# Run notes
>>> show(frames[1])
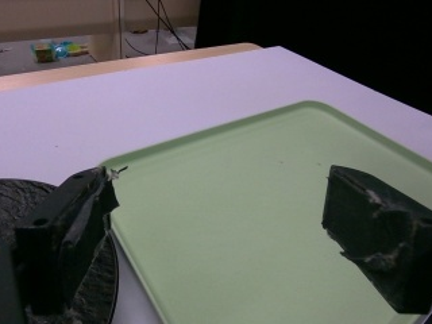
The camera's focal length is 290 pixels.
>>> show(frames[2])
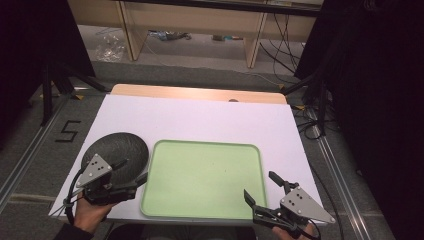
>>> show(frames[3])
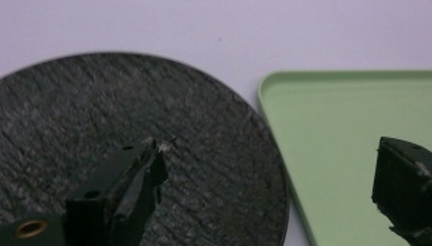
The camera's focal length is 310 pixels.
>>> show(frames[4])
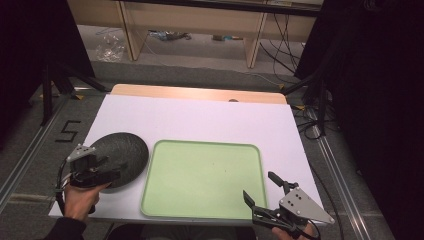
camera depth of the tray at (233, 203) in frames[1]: 300 mm
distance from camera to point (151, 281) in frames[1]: 225 mm
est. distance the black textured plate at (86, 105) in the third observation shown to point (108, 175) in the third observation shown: 168 mm
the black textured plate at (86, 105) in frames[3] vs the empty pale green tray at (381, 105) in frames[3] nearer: the black textured plate
